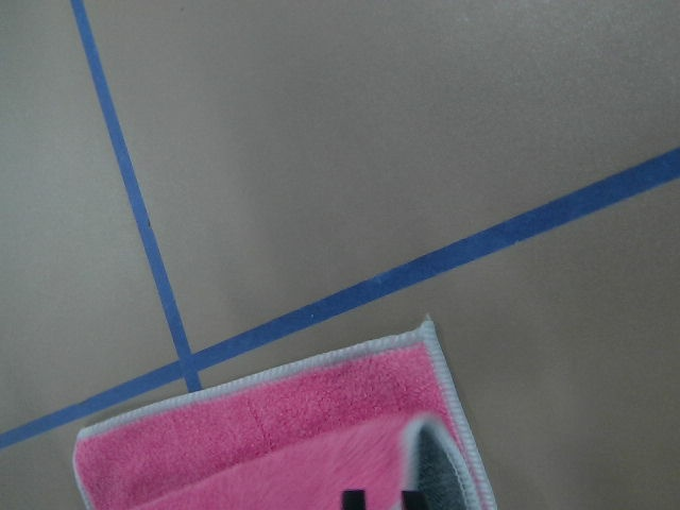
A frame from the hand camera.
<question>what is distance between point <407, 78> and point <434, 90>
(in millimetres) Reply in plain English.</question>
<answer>Straight line: 14 millimetres.</answer>
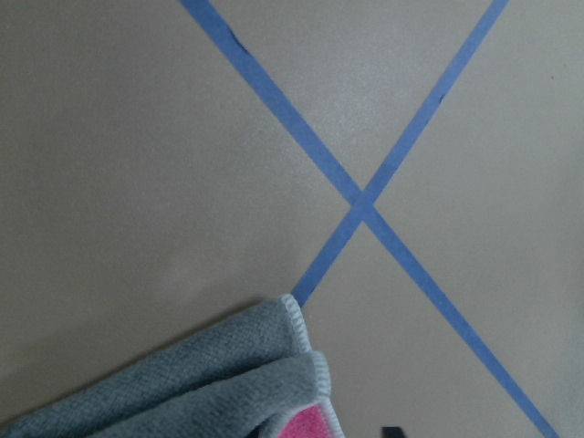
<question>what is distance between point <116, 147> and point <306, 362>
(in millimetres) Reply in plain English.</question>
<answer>Straight line: 105 millimetres.</answer>
